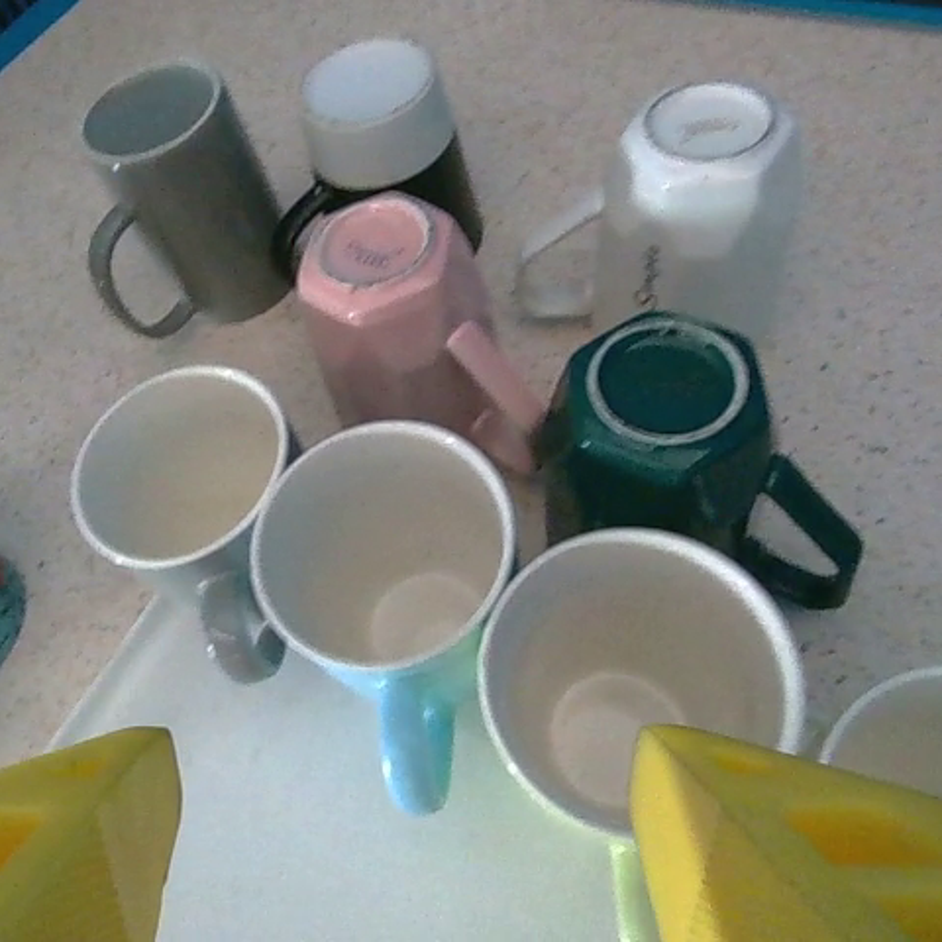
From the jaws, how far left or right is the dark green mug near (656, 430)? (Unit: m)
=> right by 0.076 m
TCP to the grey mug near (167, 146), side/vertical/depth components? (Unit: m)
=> left by 0.104 m, then up by 0.054 m, then forward by 0.309 m
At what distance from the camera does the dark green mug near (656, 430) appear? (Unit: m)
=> 0.227 m
